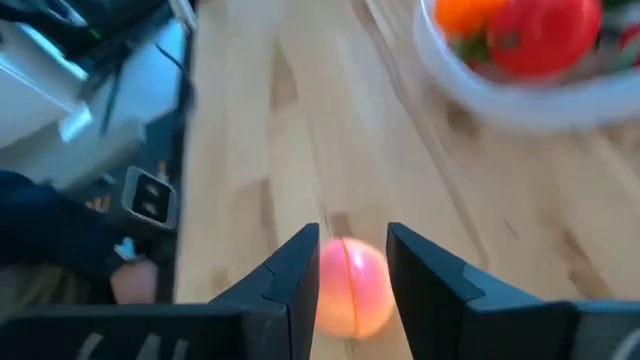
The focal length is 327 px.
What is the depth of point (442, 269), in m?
0.072
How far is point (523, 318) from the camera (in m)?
0.043
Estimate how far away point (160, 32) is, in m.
0.495
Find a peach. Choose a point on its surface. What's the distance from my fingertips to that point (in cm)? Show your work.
Where the fingertips would meet: at (355, 237), depth ≈ 10.9 cm
Peach: at (352, 290), depth ≈ 16.1 cm
Forward = object depth − fingertip depth = 16.1 − 10.9 = 5.2 cm
Right of the fingertips ≈ 0.3 cm
Down from the fingertips ≈ 3.5 cm
Distance = √(forward² + right² + down²) = √(5.2² + 0.3² + 3.5²) = 6.3 cm
